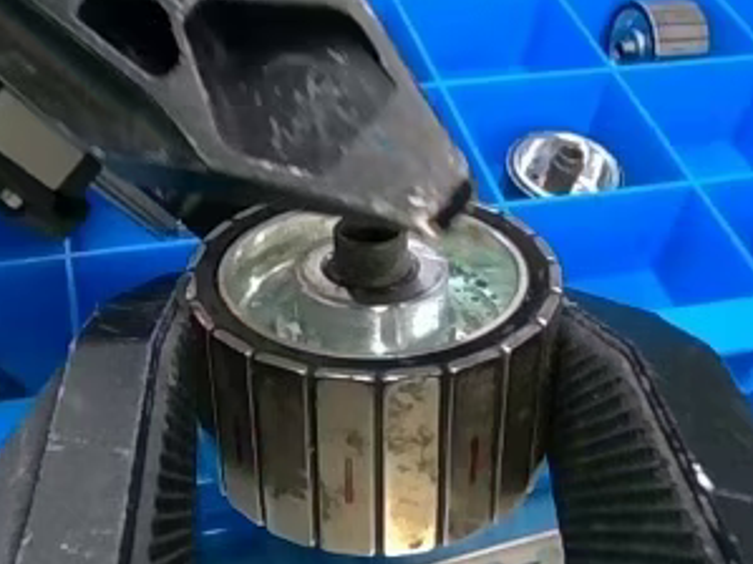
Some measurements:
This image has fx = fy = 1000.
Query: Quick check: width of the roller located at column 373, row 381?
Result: 3.0 centimetres
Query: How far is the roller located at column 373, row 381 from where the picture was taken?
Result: 8.0 centimetres
